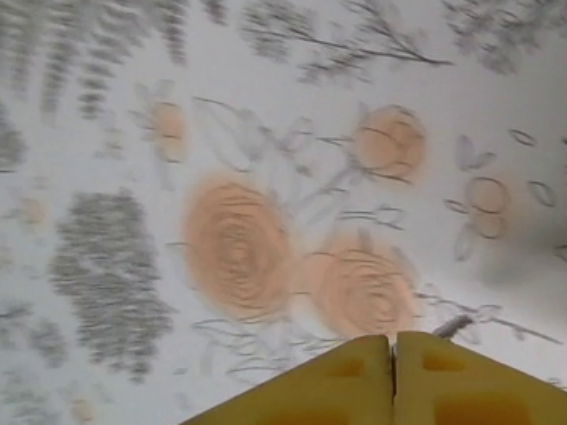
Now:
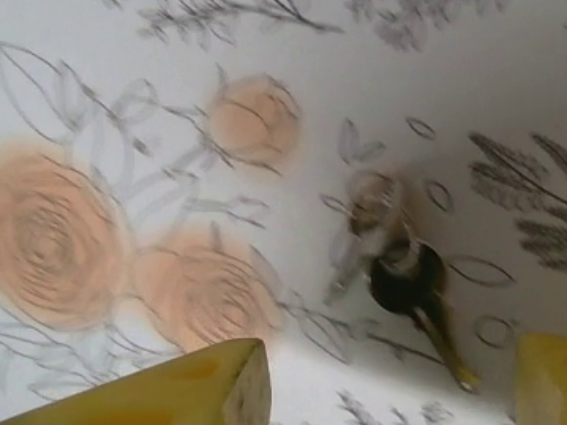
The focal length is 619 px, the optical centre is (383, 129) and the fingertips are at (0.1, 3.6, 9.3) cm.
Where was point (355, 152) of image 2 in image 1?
[471, 162]
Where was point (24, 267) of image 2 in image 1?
[222, 273]
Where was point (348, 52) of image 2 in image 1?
[458, 80]
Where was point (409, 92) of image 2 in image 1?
[510, 108]
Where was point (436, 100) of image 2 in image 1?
[533, 112]
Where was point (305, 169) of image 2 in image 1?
[431, 179]
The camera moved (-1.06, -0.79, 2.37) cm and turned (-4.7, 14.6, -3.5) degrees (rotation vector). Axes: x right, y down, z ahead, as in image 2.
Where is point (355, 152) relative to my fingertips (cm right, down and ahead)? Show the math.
In image 1: (471, 162)
Lens distortion: small
Without the rotation = (471, 162) rotated by (4.7, -14.6, 3.5) degrees = (312, 111)
Shift in x = 312 - 355 = -43 px
Pixels from centre = 312 - 383 = -71 px
Depth = (focal length * move right - pixels from centre * move ahead) / shift = (619 * (-1.06) - (-71) * 2.37) / (-43) = (-656.14 - (-168.27)) / (-43) = -487.87 / (-43) = 11.3 cm
Right of the camera = (x - centre x) * depth / focal length = (355 - 383) * 11.3 / 619 = -0.5 cm
Down from the camera = (y - centre y) * depth / focal length = (152 - 129) * 11.3 / 619 = 0.4 cm
From the fingertips = (right, down, depth) - fingertips = (-0.5, 0.4, 11.3) - (0.1, 3.6, 9.3) = (-0.6, -3.2, 2.0) cm
Between the fingers? no
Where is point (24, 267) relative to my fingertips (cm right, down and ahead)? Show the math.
In image 1: (222, 273)
Lens distortion: small
Without the rotation = (222, 273) rotated by (4.7, -14.6, 3.5) degrees = (34, 217)
Shift in y = 217 - 267 = -50 px
Pixels from centre = 217 - 129 = 88 px
Depth = (focal length * move down - pixels from centre * move ahead) / shift = (619 * (-0.79) - 88 * 2.37) / (-50) = (-489.01 - 208.56) / (-50) = -697.57 / (-50) = 14.0 cm
Right of the camera = (x - centre x) * depth / focal length = (24 - 383) * 14.0 / 619 = -8.1 cm
Down from the camera = (y - centre y) * depth / focal length = (267 - 129) * 14.0 / 619 = 3.1 cm
From the fingertips = (right, down, depth) - fingertips = (-8.1, 3.1, 14.0) - (0.1, 3.6, 9.3) = (-8.2, -0.5, 4.7) cm
Between the fingers? no
